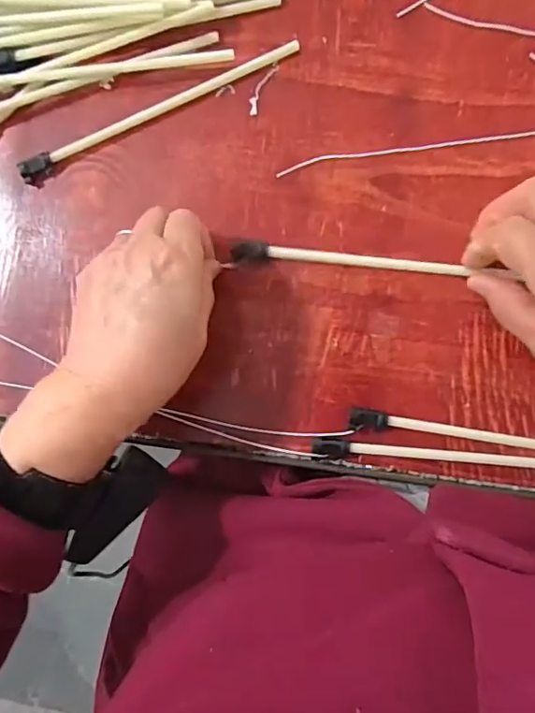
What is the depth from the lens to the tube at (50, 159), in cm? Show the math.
Edge pixels: (21, 177), (294, 40)
Real size across the line of sight ~ 20.1 cm
Size in pixels = sqrt((294 - 21)**2 + (177 - 40)**2) = 305 px
Focal length ~ 520 px
Distance = focal length * real size / size in pixels = 520 * 20.1 / 305 = 34.3 cm
